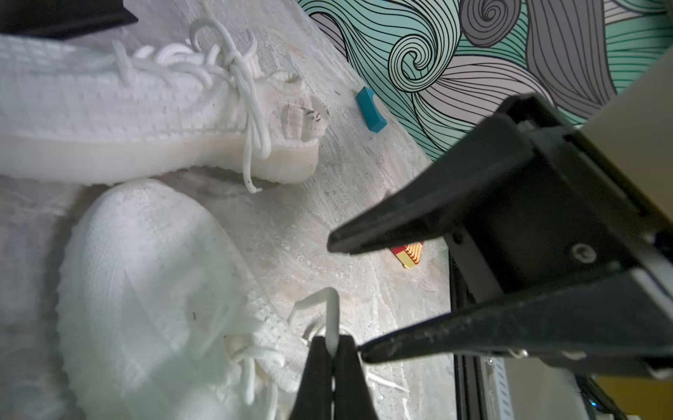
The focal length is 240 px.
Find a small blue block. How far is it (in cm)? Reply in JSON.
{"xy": [375, 120], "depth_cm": 42.5}
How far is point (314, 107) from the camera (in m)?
0.20
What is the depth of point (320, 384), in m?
0.07
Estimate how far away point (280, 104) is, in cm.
17.5
